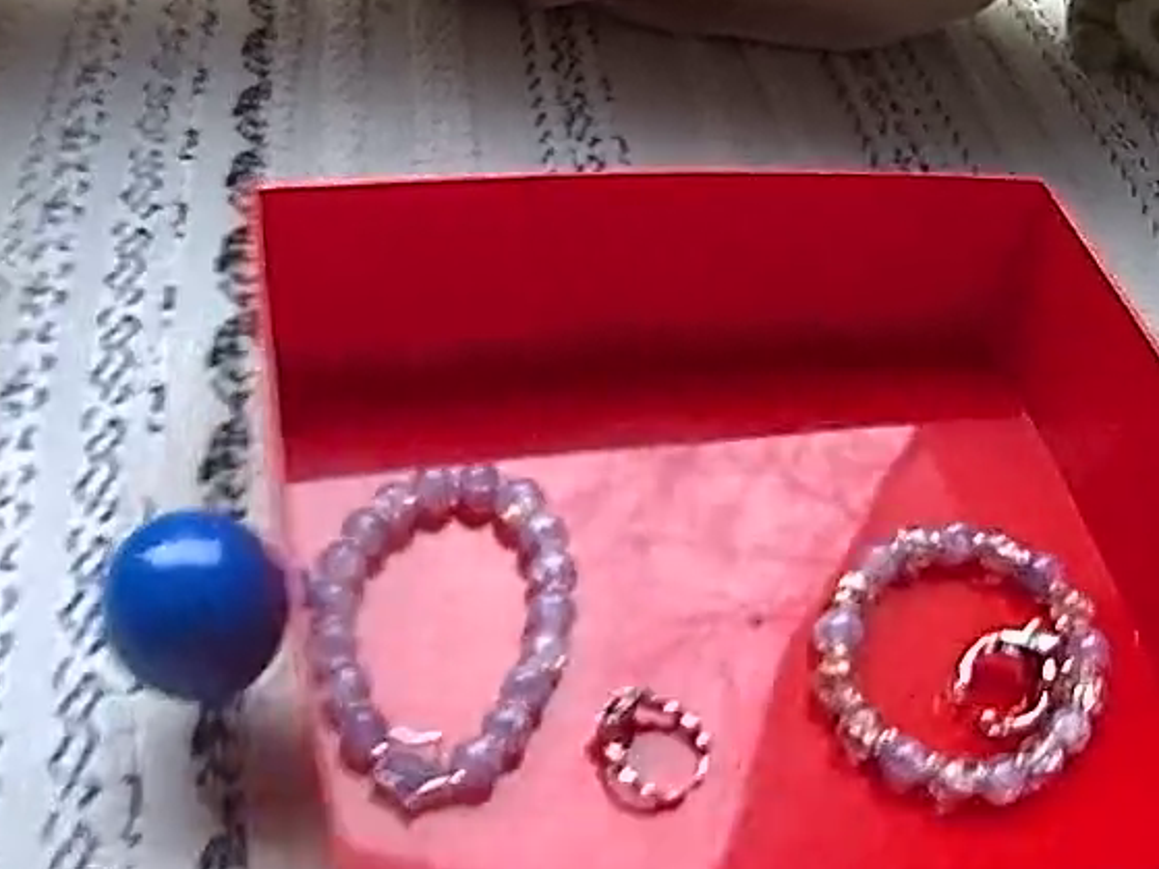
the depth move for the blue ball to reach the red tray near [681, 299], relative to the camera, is farther
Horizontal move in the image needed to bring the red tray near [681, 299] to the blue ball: left.
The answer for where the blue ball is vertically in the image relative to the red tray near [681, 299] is down.
